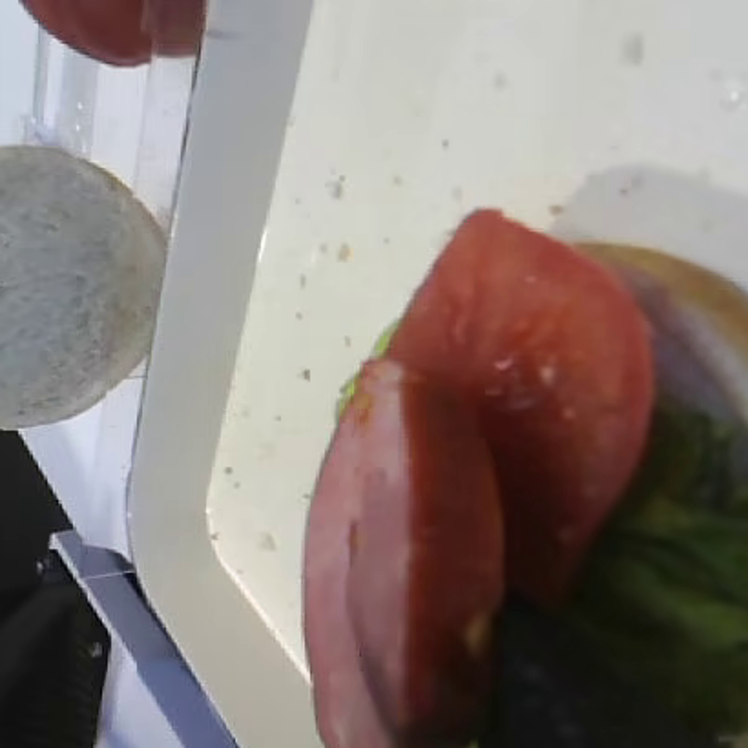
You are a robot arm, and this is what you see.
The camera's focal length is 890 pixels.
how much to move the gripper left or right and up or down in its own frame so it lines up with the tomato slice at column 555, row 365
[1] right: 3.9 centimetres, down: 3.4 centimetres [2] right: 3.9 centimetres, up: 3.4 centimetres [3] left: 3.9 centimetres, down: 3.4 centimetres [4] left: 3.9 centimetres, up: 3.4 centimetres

[2] right: 3.9 centimetres, up: 3.4 centimetres

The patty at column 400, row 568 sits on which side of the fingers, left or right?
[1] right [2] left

[1] right

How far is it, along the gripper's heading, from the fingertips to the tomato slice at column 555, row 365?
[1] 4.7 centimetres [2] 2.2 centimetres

[2] 2.2 centimetres

